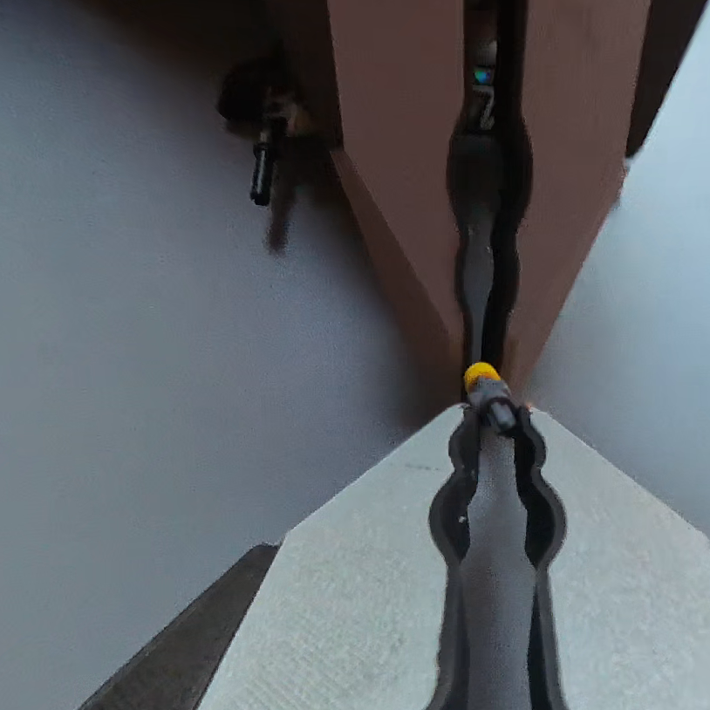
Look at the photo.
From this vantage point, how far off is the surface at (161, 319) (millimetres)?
212 mm
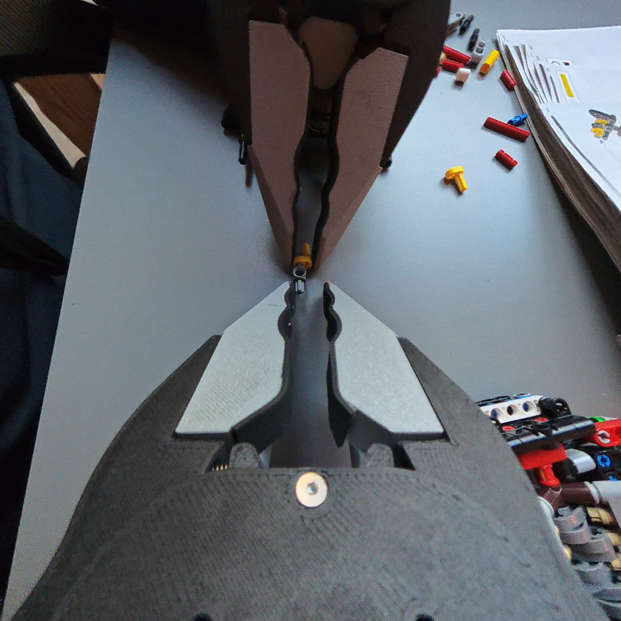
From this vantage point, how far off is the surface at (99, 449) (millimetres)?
135 mm
